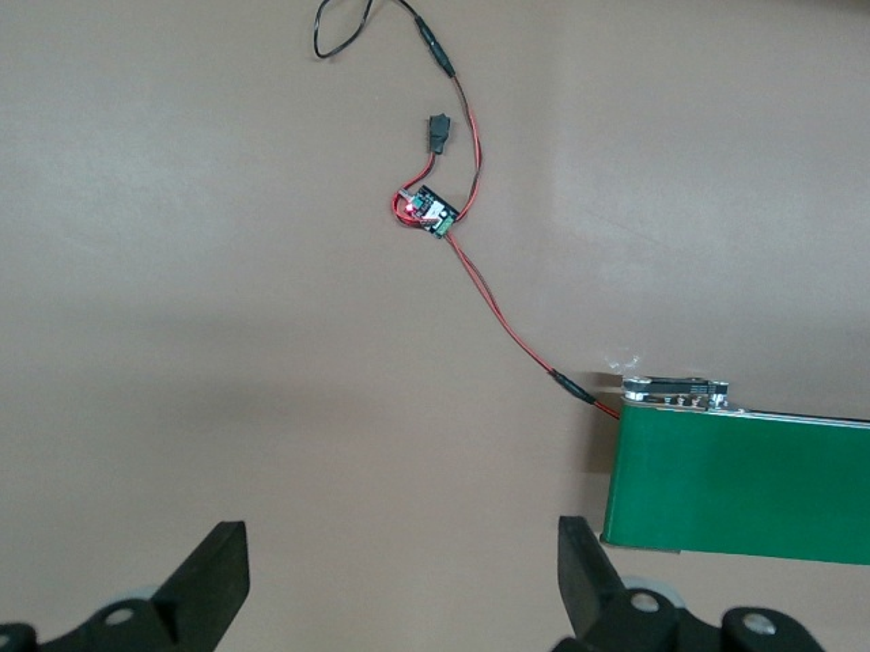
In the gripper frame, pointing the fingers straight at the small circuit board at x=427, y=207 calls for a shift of 0.1 inches to the left and 6.2 inches up.
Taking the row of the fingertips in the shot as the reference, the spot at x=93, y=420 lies above it.
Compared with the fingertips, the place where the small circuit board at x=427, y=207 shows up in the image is higher.
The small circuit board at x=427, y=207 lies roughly 16.9 inches from the fingertips.
